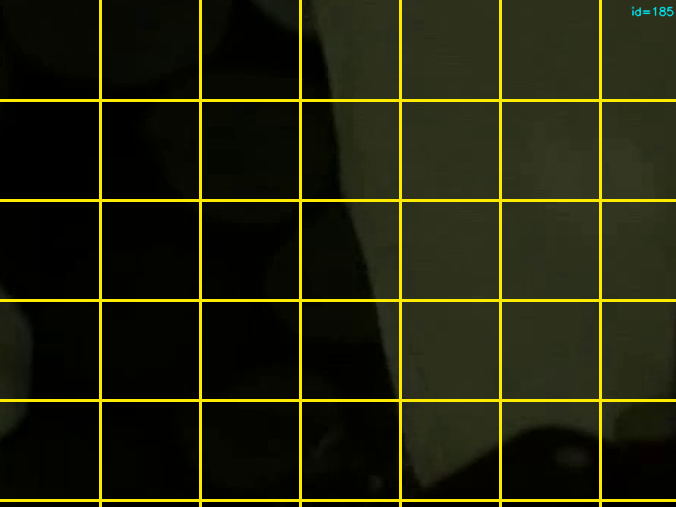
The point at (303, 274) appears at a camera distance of 327 mm.
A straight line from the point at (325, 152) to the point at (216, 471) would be 107 mm long.
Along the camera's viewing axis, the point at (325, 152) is 313 mm out.
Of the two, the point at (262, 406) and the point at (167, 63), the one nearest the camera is the point at (167, 63).
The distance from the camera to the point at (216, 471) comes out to 349 mm.
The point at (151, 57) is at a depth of 287 mm.
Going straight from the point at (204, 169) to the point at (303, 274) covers 44 mm.
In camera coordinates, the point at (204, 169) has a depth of 305 mm.
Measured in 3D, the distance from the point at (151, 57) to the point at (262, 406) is 113 mm.
